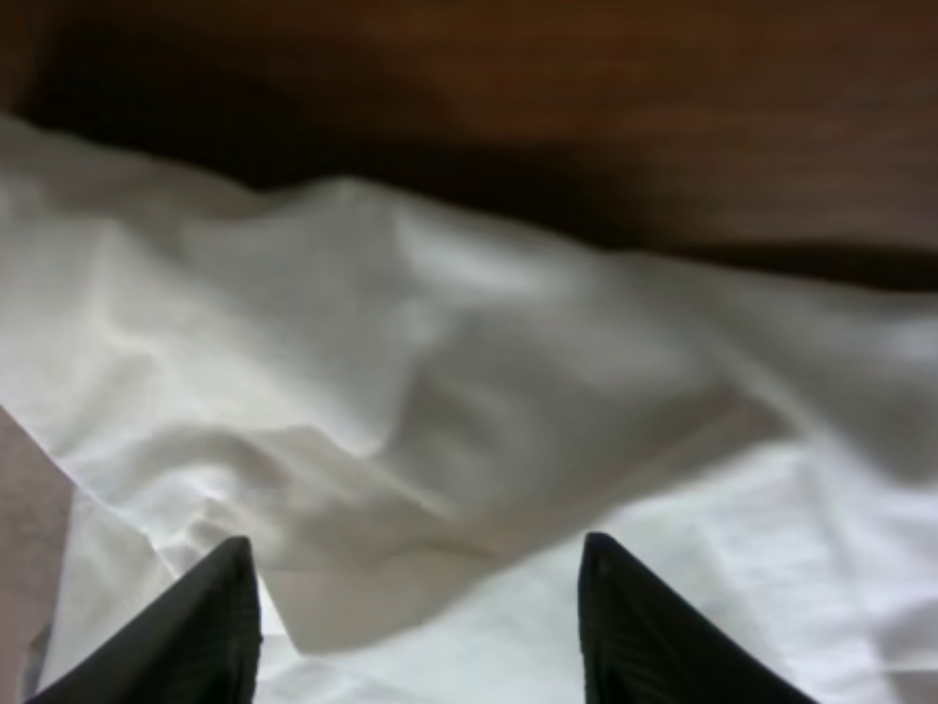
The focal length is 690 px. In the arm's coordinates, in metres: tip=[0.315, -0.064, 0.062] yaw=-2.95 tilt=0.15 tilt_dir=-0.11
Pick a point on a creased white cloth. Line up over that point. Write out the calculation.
Creased white cloth: at (334, 369)
Where the gripper would land: (456, 396)
Gap right in the image ≈ -0.021 m
Gap up in the image ≈ 0.011 m
Image right, in the arm's axes = (cos(yaw), sin(yaw)) = (cos(-2.95), sin(-2.95)) = (-0.982, -0.190)
Image up, in the arm's axes = (-sin(yaw), cos(yaw)) = (0.190, -0.982)
Move = gap right × image right + gap up × image up = -0.021 × (-0.982, -0.190) + 0.011 × (0.190, -0.982) = (0.023, -0.007) m
Target = tip + move = (0.315, -0.064) + (0.023, -0.007) = (0.338, -0.071) m
Distance to move = √(0.023² + (-0.007)²) = 0.024 m
Lined up already (within 0.02 m)? 0.024 ≥ 0.02, so no
